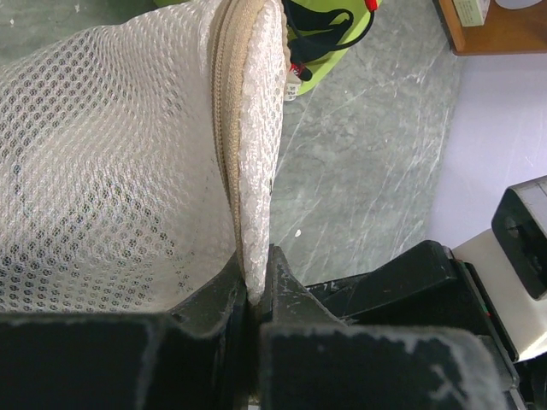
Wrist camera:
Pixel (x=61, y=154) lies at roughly 6.0 in from the camera.
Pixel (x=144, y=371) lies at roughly 1.3 in from the camera.
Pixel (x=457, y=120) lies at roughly 30.5 in from the camera.
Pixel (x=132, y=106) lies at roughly 6.1 in from the camera.
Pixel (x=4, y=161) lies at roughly 5.9 in from the camera.
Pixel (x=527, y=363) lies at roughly 8.1 in from the camera.
